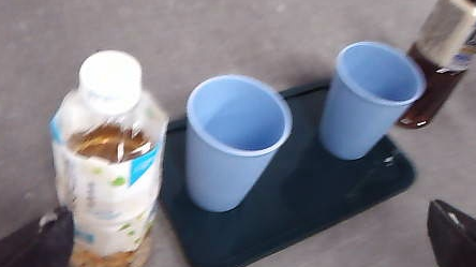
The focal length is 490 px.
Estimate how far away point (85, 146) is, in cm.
26.6
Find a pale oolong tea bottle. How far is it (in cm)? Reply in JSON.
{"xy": [110, 165], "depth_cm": 26.7}
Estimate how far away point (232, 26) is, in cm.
64.3
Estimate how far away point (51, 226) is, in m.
0.11
